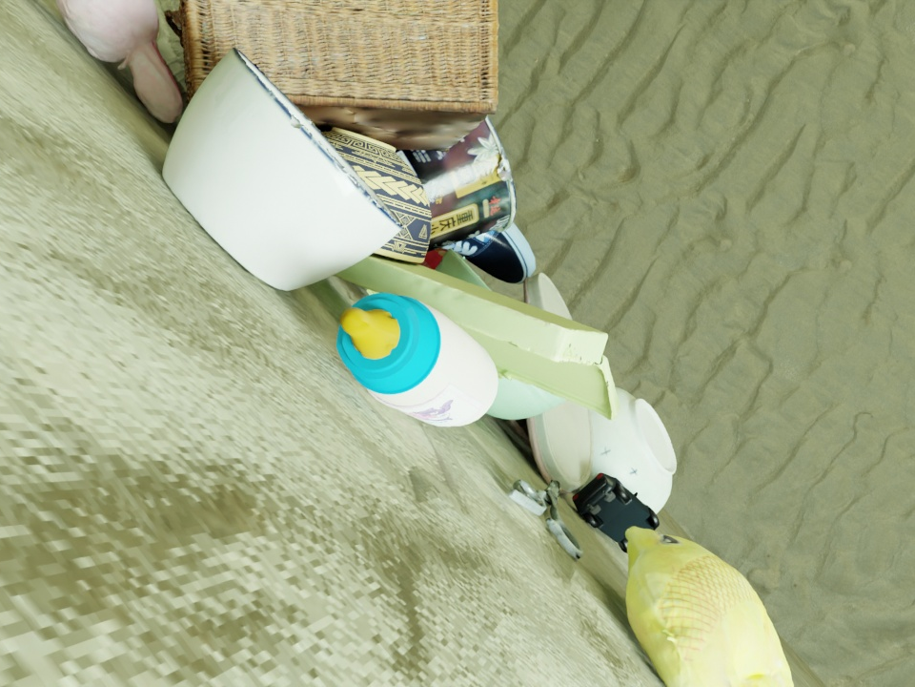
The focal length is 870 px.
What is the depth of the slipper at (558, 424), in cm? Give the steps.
Edges: (530, 278), (569, 491)
Real size parallel to the image plane ~ 20.3 cm
Apparent size = sqrt((569 - 530)**2 + (491 - 278)**2) = 217 px
Depth = focal length * real size / apparent size = 870 * 20.3 / 217 = 81.4 cm
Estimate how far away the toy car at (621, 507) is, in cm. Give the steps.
Edges: (593, 477), (653, 530)
Real size parallel to the image plane ~ 7.0 cm
Apparent size = sqrt((653 - 593)**2 + (530 - 477)**2) = 80 px
Depth = focal length * real size / apparent size = 870 * 7.0 / 80 = 76.1 cm
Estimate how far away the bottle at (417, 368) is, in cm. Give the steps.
Edges: (341, 316), (493, 403)
Real size parallel to the image plane ~ 8.3 cm
Apparent size = sqrt((493 - 341)**2 + (403 - 316)**2) = 175 px
Depth = focal length * real size / apparent size = 870 * 8.3 / 175 = 41.3 cm
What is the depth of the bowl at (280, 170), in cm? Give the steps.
Edges: (206, 77), (365, 259)
Real size parallel to the image plane ~ 11.7 cm
Apparent size = sqrt((365 - 206)**2 + (259 - 77)**2) = 242 px
Depth = focal length * real size / apparent size = 870 * 11.7 / 242 = 42.1 cm
